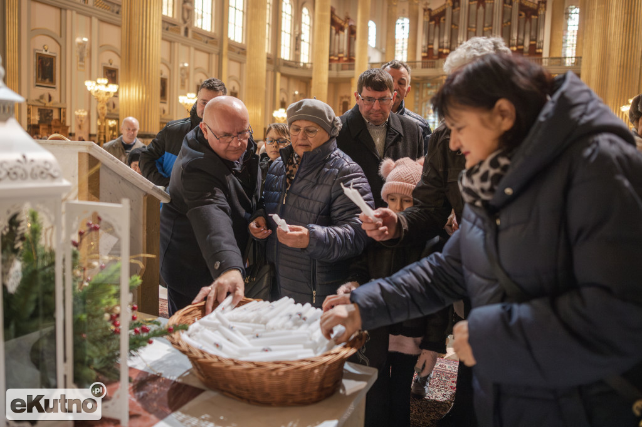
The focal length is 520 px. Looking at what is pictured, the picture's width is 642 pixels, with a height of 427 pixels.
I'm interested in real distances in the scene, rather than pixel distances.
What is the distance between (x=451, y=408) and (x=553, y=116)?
1.85 meters

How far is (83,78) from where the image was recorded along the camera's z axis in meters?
12.7

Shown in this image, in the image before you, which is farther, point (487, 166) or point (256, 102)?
point (256, 102)

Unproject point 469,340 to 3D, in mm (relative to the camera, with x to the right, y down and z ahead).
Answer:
(297, 255, 1045)

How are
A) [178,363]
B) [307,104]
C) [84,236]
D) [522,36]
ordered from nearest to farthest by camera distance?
1. [84,236]
2. [178,363]
3. [307,104]
4. [522,36]

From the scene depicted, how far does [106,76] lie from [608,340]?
14172mm

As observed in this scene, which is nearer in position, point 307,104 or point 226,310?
point 226,310

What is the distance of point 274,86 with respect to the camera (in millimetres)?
21016

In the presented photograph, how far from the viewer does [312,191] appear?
206 cm

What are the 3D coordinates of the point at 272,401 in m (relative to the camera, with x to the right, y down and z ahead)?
(-0.11, 0.44, 1.21)

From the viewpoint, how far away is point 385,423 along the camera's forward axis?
2.14m

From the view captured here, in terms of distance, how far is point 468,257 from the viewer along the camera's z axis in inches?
47.4

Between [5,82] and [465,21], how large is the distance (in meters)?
17.9

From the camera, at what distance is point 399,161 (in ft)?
7.49

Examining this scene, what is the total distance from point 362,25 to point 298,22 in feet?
12.2

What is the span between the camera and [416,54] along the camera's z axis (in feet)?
75.5

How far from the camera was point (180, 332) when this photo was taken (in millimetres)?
1323

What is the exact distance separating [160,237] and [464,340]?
1.80 metres

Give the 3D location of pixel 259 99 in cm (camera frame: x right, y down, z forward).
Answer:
(-197, -369, 1678)

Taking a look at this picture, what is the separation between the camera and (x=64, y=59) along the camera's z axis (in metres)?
12.2

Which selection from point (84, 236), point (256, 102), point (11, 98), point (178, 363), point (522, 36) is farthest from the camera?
point (522, 36)

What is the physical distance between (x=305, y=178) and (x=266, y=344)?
3.05 feet

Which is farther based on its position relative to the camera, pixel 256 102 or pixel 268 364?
pixel 256 102
